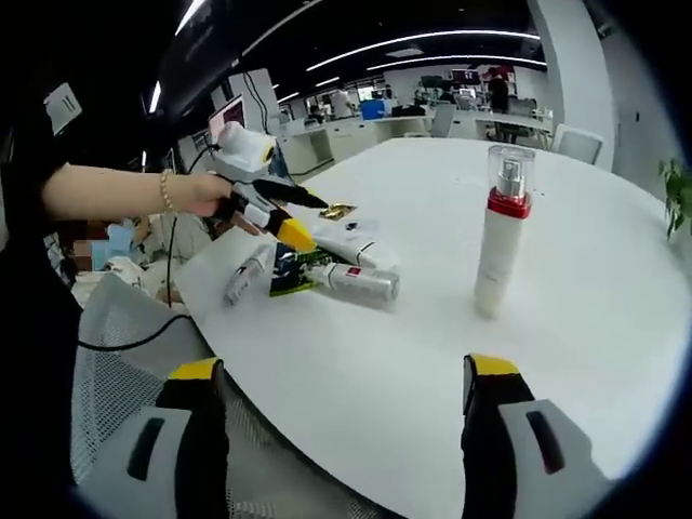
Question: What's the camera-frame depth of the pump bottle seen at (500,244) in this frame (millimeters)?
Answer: 158 millimeters

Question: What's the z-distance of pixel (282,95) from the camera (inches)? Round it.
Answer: 181 inches

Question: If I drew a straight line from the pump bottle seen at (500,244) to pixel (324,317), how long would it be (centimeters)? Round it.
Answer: 21 centimeters

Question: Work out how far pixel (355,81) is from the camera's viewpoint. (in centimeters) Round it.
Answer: 454 centimeters

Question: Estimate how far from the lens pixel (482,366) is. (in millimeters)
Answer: 79 millimeters

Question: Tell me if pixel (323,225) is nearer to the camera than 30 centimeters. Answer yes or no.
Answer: no

